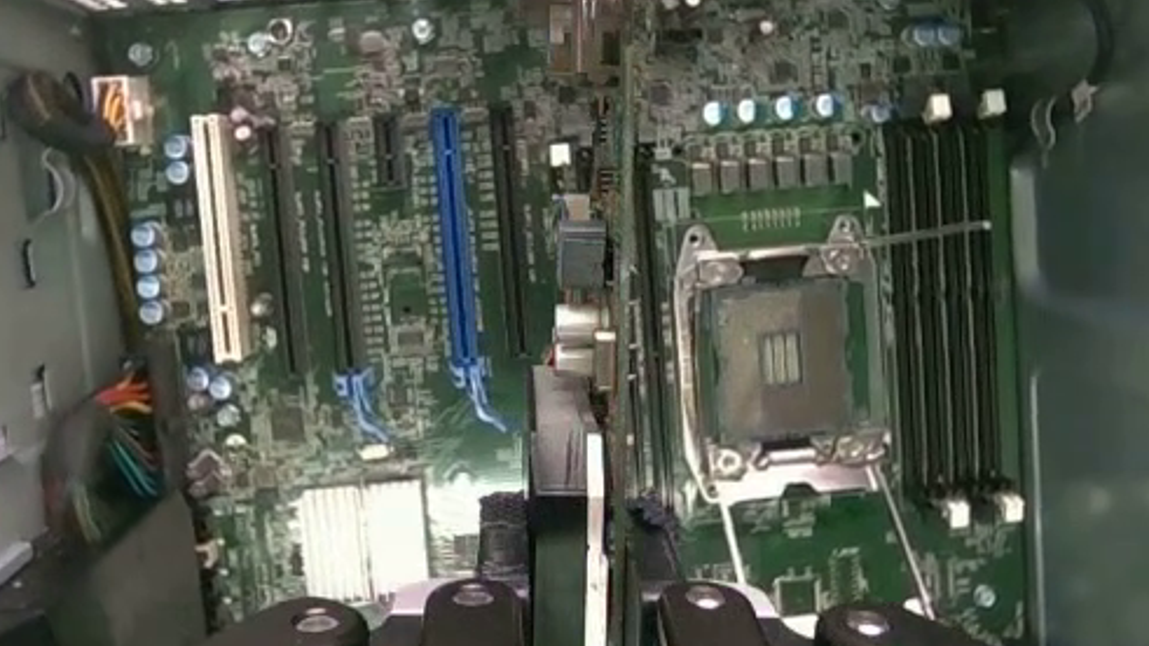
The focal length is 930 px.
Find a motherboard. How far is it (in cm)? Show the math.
Position in the image: (373, 186)
Endpoints: (179, 334), (1007, 267)
Span in the image = √((1007 − 179)² + (334 − 267)²) = 831 px
Real span ≈ 30.5 cm
Depth = focal length × real span ÷ span in the image = 930 × 30.5 ÷ 831 = 34.1 cm
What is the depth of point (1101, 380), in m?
0.302
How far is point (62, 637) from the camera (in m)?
0.225
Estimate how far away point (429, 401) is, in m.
0.335
